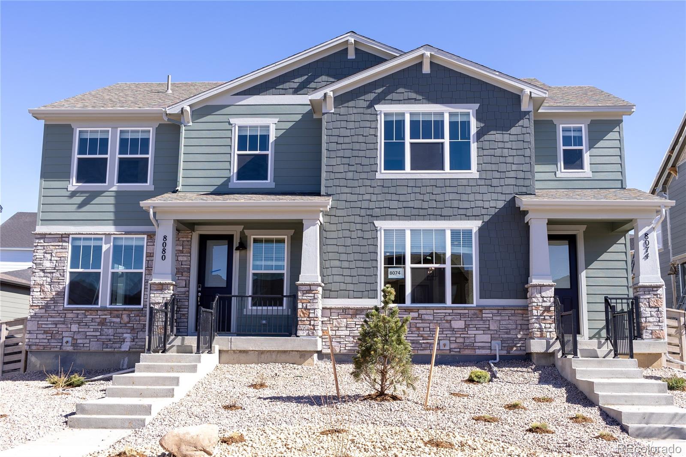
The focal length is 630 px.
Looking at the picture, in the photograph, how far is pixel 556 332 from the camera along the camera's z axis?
39.5 feet

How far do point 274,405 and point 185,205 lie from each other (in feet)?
17.1

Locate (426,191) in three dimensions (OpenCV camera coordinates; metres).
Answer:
(1.74, -0.77, 13.15)

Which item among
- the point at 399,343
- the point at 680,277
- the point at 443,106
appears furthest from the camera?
the point at 680,277

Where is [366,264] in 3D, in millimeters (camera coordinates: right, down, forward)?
(488, 734, 12914)

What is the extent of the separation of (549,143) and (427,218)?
3678 millimetres

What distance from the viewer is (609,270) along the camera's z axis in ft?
45.2

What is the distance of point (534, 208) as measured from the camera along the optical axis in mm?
12484

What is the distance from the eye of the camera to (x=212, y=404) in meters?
9.35

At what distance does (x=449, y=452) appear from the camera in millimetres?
7055

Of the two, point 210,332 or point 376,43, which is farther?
point 376,43

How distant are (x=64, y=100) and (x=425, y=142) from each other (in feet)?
28.6

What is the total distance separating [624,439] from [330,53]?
10.3 metres

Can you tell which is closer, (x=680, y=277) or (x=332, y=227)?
(x=332, y=227)

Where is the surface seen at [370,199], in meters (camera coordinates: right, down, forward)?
(0.58, -0.61, 13.17)

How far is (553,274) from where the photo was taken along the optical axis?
13875 millimetres

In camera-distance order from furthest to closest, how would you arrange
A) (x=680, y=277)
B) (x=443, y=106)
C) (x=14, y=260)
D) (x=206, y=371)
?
1. (x=14, y=260)
2. (x=680, y=277)
3. (x=443, y=106)
4. (x=206, y=371)

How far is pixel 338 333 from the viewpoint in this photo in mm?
12680

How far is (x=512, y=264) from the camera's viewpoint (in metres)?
12.7

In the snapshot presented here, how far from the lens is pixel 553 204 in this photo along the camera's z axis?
12.3 metres

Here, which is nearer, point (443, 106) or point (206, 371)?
point (206, 371)

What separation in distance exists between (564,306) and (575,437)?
6.31 metres

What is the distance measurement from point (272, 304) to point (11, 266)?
18807 mm
